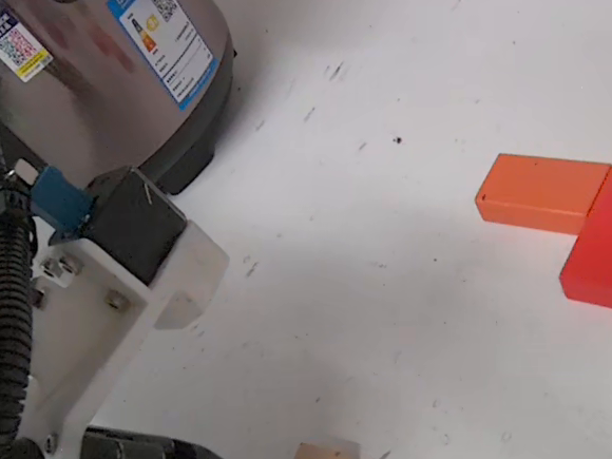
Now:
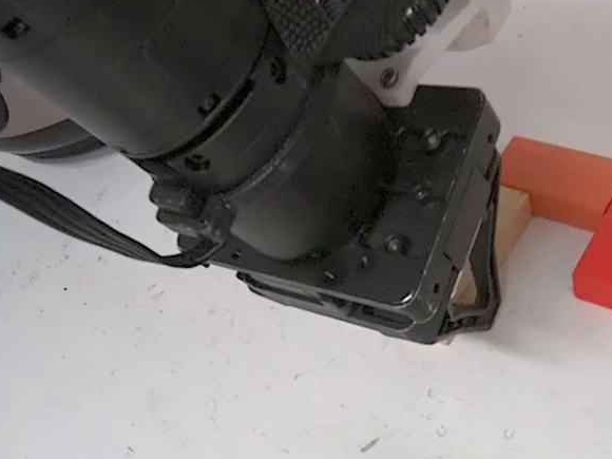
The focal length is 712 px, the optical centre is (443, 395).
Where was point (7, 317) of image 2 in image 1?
hidden
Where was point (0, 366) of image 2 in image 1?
hidden
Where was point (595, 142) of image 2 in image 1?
[585, 141]
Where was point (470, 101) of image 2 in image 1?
moved
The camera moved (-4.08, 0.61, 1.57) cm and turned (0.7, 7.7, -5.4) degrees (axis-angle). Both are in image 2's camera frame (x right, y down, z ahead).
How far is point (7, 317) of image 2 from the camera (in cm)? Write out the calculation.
In image 1: hidden, so can't triangulate
Estimated depth ≈ 38.1 cm
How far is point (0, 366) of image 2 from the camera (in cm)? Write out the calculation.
In image 1: hidden, so can't triangulate
Estimated depth ≈ 36.2 cm
